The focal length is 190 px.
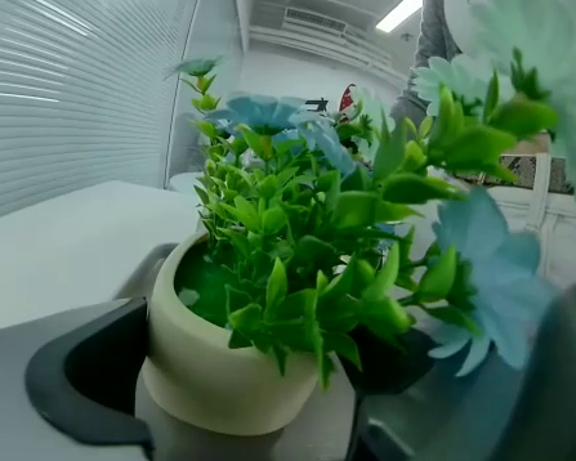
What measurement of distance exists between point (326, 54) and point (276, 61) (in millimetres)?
831

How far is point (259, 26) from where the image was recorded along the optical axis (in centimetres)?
196.9

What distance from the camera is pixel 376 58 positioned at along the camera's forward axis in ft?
7.925

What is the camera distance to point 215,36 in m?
0.970

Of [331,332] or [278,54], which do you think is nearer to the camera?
[331,332]

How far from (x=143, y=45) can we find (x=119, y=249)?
77.6 cm

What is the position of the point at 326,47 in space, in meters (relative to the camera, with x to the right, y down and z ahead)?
(0.748, -2.739, 2.253)

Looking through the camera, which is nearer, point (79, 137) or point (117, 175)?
point (79, 137)

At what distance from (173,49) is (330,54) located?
9.652 ft

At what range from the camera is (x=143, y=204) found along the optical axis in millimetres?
346

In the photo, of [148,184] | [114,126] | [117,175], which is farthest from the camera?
[148,184]

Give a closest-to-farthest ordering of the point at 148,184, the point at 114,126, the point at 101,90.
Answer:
the point at 101,90, the point at 114,126, the point at 148,184

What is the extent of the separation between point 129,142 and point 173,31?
583 millimetres

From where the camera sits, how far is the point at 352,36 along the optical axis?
218.9 cm

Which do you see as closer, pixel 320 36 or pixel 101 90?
pixel 101 90

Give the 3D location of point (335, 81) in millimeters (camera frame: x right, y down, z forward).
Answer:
(944, -2511, 2830)

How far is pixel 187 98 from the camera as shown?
898 mm

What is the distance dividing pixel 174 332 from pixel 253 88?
3.437 meters

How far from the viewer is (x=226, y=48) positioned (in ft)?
4.254

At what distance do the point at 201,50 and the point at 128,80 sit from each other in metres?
0.778

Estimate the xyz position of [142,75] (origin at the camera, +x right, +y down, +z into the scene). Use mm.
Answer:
(-523, -580, 454)

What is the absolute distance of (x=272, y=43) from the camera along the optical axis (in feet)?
7.828

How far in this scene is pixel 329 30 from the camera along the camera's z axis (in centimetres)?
202.0
